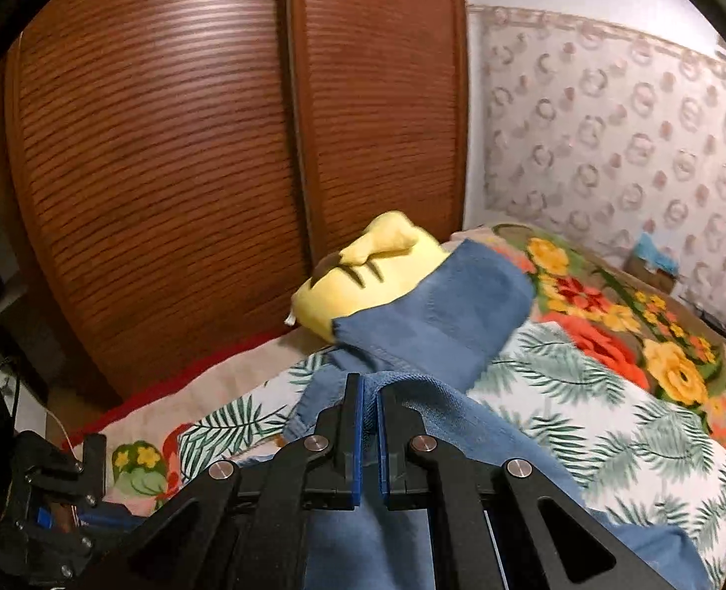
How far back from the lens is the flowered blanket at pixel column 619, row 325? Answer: 0.856 m
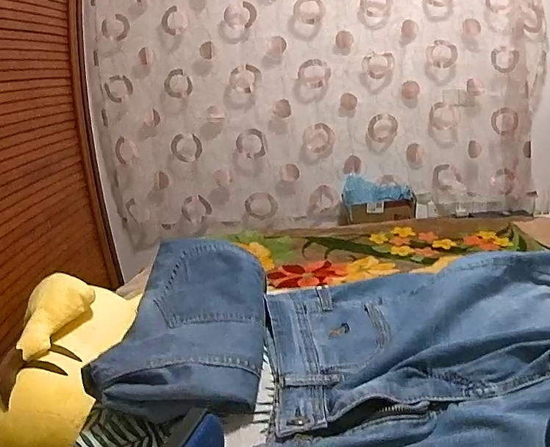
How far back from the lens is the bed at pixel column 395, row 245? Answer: 1.440 m
